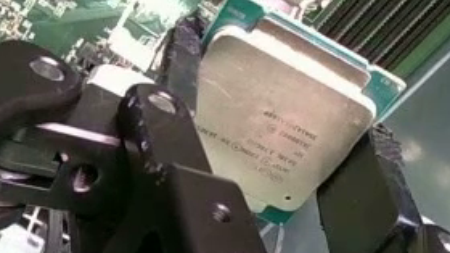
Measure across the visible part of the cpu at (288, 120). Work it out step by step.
True span ≈ 4.2 cm
Edge pixels: (200, 64), (345, 157)
Apparent span = sqrt((345 - 200)^2 + (157 - 64)^2) = 172 px
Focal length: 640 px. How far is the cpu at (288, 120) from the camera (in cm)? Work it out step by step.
Distance from the camera = focal length * true span / apparent span = 640 * 4.2 / 172 = 15.6 cm
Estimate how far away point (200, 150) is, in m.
0.10
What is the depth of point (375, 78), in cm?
15.0
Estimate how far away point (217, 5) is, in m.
0.26
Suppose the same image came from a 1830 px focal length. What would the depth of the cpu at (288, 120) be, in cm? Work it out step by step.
Distance from the camera = focal length * true span / apparent span = 1830 * 4.2 / 172 = 44.7 cm
